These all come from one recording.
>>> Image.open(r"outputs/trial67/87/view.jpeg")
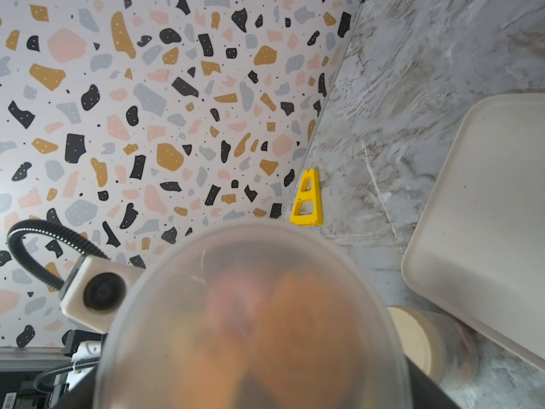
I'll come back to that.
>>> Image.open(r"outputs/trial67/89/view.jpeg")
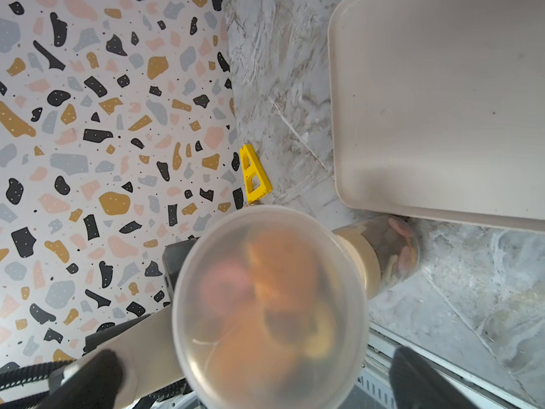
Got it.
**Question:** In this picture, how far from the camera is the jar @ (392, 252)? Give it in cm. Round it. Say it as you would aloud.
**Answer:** Thirty-three centimetres

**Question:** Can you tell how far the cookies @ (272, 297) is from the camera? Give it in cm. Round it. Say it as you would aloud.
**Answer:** Twelve centimetres

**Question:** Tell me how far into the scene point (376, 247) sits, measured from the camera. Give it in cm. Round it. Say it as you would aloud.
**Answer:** Thirty-two centimetres

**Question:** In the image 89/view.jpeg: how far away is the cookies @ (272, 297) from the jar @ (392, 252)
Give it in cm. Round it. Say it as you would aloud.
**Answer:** Twenty-five centimetres

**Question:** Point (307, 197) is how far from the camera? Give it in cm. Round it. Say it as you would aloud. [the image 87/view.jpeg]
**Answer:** Sixty-five centimetres

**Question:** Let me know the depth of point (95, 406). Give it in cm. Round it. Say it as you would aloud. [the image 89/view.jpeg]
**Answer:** Eight centimetres

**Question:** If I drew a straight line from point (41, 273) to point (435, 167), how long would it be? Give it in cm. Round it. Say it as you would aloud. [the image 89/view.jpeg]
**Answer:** Seventy-five centimetres

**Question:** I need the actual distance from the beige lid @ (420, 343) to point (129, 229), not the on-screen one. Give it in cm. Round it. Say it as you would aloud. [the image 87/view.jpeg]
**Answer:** Sixty centimetres

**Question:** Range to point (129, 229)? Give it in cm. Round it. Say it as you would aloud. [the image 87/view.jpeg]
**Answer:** Sixty-four centimetres

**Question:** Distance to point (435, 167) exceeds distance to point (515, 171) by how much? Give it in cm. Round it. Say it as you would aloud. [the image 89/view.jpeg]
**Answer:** Six centimetres

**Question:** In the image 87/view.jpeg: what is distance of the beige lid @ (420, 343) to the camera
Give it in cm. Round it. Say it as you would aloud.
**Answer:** Thirty centimetres

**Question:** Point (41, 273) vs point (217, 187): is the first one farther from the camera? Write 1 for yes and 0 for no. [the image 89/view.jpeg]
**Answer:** 0

